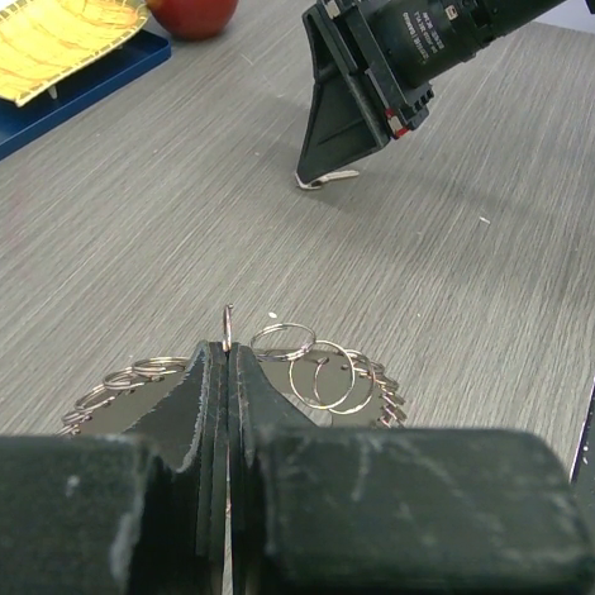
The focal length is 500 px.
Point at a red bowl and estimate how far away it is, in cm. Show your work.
Location: (193, 13)
Edge pixels: (152, 13), (233, 13)
Size in the image = 233 - 152 = 81 px
Real size ≈ 8.8 cm
Depth = focal length * real size / size in the image = 500 * 8.8 / 81 = 54.3 cm
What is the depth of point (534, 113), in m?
0.459
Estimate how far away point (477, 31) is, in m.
0.279
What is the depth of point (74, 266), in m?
0.366
